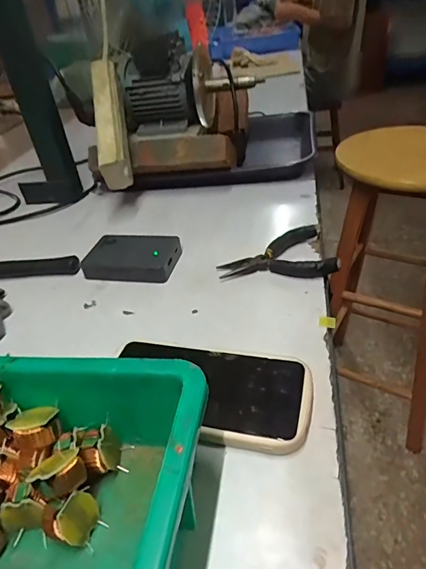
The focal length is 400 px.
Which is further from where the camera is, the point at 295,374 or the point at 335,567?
the point at 295,374

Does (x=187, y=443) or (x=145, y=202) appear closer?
(x=187, y=443)

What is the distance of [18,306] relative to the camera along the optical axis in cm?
45.5

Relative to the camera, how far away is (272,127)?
2.746 ft

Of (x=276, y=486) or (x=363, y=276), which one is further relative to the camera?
(x=363, y=276)

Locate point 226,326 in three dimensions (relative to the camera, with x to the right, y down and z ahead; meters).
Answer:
(0.014, 0.041, 0.390)

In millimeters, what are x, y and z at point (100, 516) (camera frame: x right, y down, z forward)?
(-71, 146, 254)

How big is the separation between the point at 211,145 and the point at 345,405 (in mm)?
855

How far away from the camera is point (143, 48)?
0.636m

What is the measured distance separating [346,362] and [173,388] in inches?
44.19

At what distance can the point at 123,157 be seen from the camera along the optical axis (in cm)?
53.9

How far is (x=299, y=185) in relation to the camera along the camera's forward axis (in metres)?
0.597

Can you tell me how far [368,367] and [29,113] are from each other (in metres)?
1.103

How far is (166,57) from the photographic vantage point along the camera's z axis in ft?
2.054

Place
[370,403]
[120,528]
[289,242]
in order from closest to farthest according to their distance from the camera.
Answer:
[120,528] < [289,242] < [370,403]

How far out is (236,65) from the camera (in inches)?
56.79

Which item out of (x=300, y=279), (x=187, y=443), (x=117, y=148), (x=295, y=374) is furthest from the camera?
(x=117, y=148)

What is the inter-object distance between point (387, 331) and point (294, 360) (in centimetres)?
108.3

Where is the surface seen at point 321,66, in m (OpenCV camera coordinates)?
(0.495, -0.989, 1.840)

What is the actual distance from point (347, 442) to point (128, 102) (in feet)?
3.077

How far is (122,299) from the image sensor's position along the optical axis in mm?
439

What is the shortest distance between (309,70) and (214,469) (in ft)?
6.785

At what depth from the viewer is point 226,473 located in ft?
0.891
